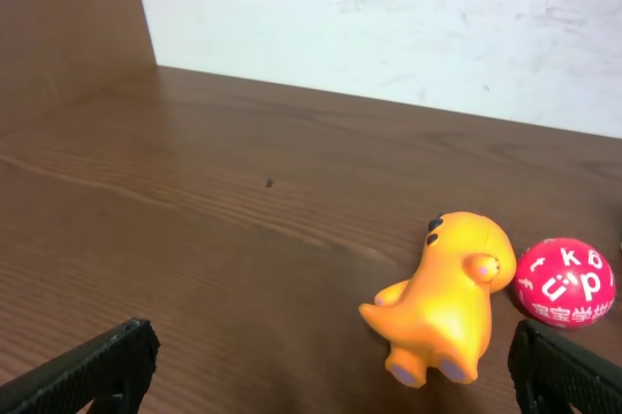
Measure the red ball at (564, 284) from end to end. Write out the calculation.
Physical span ≈ 6.1 cm
Opposite edges: (564, 238), (564, 327)
Apparent span = 327 - 238 = 89 px
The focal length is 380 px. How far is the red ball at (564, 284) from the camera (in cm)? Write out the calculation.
Depth = focal length × physical span / apparent span = 380 × 6.1 / 89 = 26.0 cm
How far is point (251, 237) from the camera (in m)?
0.34
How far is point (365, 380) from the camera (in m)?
0.24
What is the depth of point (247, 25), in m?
0.60
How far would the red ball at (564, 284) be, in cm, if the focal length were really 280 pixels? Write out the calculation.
Depth = focal length × physical span / apparent span = 280 × 6.1 / 89 = 19.2 cm
